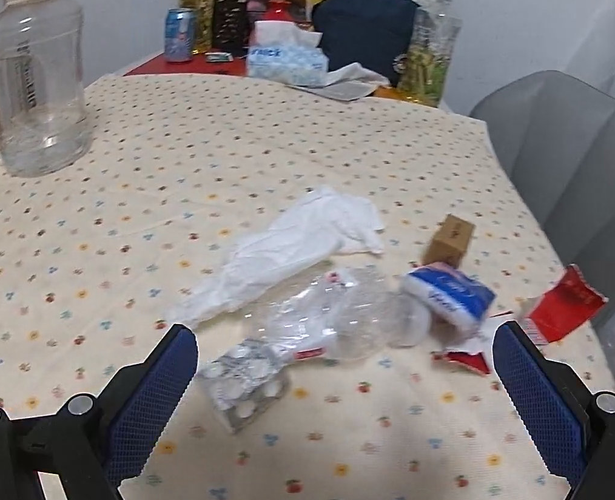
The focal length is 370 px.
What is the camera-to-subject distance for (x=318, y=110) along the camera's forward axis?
1.739ft

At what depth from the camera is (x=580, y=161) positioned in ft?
1.84

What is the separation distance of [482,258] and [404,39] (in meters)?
0.52

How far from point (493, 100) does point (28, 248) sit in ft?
2.61

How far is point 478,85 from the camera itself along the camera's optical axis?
0.99m

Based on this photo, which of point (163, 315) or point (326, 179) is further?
point (326, 179)

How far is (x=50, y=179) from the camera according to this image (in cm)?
32.1

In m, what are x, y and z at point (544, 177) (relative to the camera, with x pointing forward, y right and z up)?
(0.619, 0.466, 0.137)

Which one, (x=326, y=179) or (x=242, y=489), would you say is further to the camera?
(x=326, y=179)

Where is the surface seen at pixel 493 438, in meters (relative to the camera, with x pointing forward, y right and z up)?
(0.183, 0.108, -0.116)

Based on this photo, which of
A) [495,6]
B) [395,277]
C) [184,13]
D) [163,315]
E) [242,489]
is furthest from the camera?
[495,6]

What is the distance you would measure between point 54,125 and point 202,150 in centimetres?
17.5

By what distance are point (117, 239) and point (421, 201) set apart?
0.29 m

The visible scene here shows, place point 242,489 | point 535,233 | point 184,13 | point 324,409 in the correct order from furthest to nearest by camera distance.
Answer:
point 184,13, point 535,233, point 324,409, point 242,489

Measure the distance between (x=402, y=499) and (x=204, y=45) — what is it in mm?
905

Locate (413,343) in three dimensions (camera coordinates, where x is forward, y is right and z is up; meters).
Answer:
(0.224, 0.066, -0.060)

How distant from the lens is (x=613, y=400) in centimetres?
5.8

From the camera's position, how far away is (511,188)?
43.8cm

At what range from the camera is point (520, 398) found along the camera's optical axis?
0.08m

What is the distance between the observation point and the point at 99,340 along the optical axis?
0.20 m

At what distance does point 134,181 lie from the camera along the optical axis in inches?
13.11

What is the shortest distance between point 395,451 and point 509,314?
150 millimetres

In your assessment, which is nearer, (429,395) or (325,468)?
(325,468)
